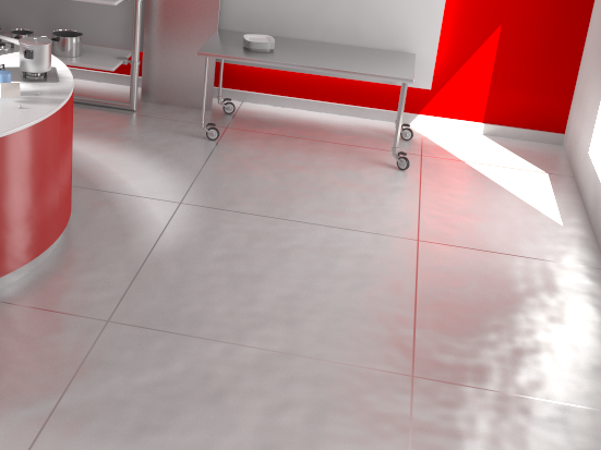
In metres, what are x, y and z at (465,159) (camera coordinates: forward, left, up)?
(7.40, -1.23, 0.50)

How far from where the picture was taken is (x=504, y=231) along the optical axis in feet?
20.6

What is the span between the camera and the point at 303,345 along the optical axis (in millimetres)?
4800

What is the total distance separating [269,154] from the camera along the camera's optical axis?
23.2ft

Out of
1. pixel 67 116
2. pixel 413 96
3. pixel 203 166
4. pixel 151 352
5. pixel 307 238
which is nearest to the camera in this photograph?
pixel 151 352

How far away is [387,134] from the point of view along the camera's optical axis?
25.4 ft

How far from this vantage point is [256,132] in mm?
7462

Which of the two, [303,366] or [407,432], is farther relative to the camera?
[303,366]

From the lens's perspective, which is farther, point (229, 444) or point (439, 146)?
point (439, 146)

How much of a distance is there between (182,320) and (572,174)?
368 cm

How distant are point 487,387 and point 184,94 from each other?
13.2ft

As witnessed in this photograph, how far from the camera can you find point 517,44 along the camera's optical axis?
7.65 m

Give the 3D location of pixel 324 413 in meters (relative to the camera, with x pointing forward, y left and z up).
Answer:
(4.33, -0.10, -0.82)

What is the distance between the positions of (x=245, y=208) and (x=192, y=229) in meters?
0.48

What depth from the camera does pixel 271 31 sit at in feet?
24.7

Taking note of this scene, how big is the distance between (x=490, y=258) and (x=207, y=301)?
1824 mm

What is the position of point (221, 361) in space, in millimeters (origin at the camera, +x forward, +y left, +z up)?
(4593, 372, -641)

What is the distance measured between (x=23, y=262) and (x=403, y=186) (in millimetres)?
2847

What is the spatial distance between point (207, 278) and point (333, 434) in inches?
55.0

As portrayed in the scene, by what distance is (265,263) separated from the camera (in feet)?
18.1

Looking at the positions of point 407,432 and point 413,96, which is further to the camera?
point 413,96

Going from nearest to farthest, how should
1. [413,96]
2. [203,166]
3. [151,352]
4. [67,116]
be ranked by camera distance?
1. [151,352]
2. [67,116]
3. [203,166]
4. [413,96]

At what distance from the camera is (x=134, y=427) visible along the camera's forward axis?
160 inches
